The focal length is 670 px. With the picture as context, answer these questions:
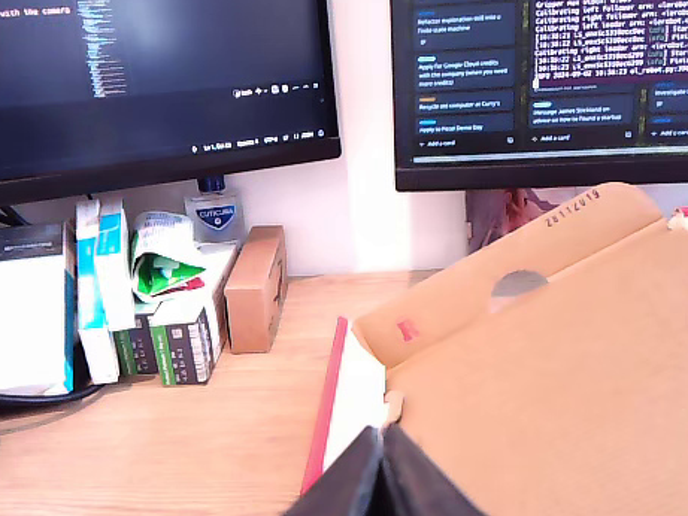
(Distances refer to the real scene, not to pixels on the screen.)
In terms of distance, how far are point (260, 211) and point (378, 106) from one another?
145 millimetres

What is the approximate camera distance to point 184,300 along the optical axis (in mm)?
487

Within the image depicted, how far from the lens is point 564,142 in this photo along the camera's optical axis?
1.587ft

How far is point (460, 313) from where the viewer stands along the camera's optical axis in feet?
1.498

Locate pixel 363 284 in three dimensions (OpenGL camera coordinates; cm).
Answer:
(1.8, -2.4, -62.3)

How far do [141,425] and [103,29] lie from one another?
0.865ft

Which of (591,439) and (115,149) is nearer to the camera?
(591,439)

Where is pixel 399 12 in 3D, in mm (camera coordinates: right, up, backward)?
(39, 170, -483)

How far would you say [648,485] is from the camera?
0.765ft

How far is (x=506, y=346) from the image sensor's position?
395 millimetres

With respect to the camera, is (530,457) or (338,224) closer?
(530,457)

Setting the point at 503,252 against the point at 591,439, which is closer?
the point at 591,439

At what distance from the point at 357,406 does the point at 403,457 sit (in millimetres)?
259

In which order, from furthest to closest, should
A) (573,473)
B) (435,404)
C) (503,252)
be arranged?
(503,252) → (435,404) → (573,473)

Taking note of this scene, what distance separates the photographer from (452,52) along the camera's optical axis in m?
0.483

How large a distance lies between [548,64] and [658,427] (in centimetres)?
29.6

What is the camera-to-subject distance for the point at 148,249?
0.481 m

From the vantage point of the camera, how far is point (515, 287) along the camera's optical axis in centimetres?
46.3

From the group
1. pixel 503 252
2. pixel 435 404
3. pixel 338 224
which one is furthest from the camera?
pixel 338 224

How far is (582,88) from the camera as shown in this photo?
473mm

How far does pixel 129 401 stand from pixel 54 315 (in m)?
0.077

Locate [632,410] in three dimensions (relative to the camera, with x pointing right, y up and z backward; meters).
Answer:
(0.119, -0.063, -0.273)

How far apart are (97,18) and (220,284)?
198 millimetres
